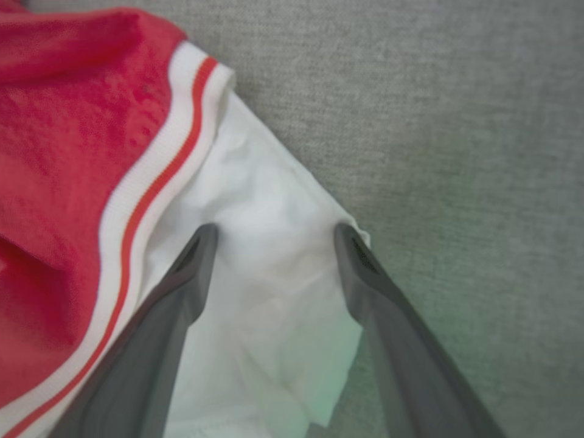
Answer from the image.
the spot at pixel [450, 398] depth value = 5.7 cm.
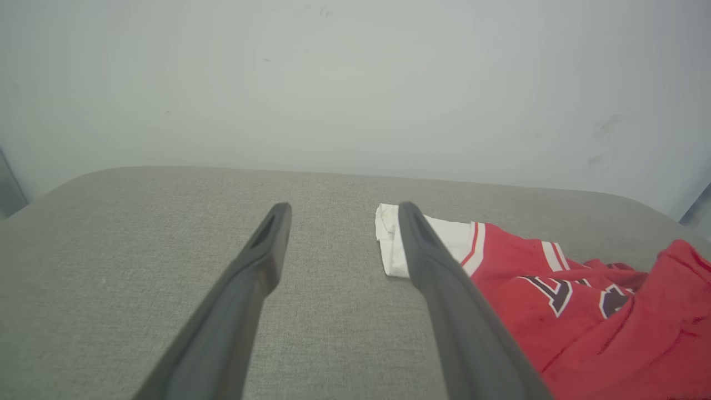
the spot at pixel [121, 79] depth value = 51.6 cm.
